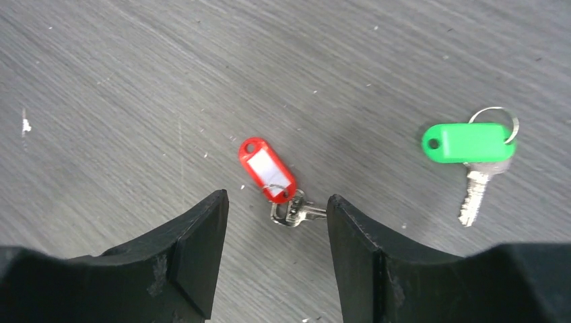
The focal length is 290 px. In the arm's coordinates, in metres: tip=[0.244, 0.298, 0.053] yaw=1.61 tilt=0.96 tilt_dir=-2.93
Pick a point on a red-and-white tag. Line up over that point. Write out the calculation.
Red-and-white tag: at (262, 164)
Where the gripper would land: (290, 197)
Offset right in the image: about -0.018 m
Offset up in the image: about 0.021 m
Image right, in the arm's axes = (cos(yaw), sin(yaw)) = (cos(1.61), sin(1.61)) = (-0.039, 0.999)
Image up, in the arm's axes = (-sin(yaw), cos(yaw)) = (-0.999, -0.039)
Move = offset right * image right + offset up * image up = -0.018 * (-0.039, 0.999) + 0.021 * (-0.999, -0.039) = (-0.020, -0.019) m
Target = tip + move = (0.244, 0.298) + (-0.020, -0.019) = (0.224, 0.279) m
Distance to move = sqrt((-0.020)^2 + (-0.019)^2) = 0.028 m
Already lined up (within 0.02 m)? 0.028 >= 0.02, so no
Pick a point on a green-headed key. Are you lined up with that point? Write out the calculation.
Green-headed key: at (456, 142)
Where the gripper would land: (290, 197)
Offset right in the image: about 0.093 m
Offset up in the image: about 0.030 m
Image right, in the arm's axes = (cos(yaw), sin(yaw)) = (cos(1.61), sin(1.61)) = (-0.039, 0.999)
Image up, in the arm's axes = (-sin(yaw), cos(yaw)) = (-0.999, -0.039)
Move = offset right * image right + offset up * image up = 0.093 * (-0.039, 0.999) + 0.030 * (-0.999, -0.039) = (-0.034, 0.092) m
Target = tip + move = (0.244, 0.298) + (-0.034, 0.092) = (0.210, 0.390) m
Distance to move = sqrt((-0.034)^2 + 0.092^2) = 0.098 m
Lined up (within 0.02 m)? 0.098 >= 0.02, so no
